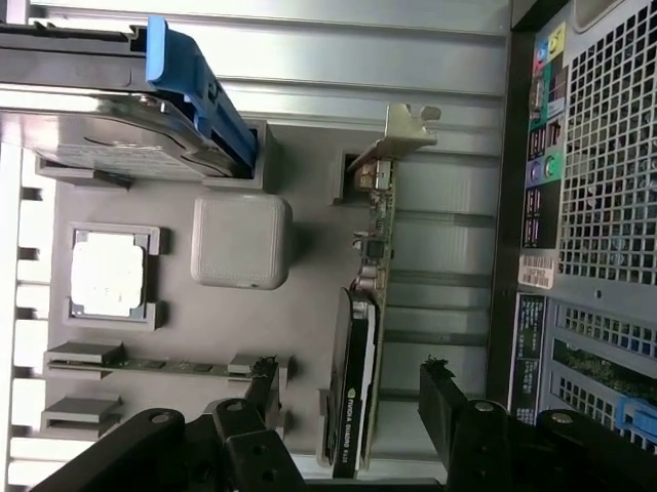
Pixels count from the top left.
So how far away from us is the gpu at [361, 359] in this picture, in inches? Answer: about 7.3 inches
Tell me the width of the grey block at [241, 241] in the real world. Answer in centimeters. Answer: about 3.0 centimeters
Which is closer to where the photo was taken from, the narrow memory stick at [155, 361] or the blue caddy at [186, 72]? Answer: the blue caddy
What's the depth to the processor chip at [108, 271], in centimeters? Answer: about 24.4 centimeters
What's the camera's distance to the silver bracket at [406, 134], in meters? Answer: about 0.140 meters
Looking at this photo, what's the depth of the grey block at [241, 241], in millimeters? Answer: about 120 millimeters
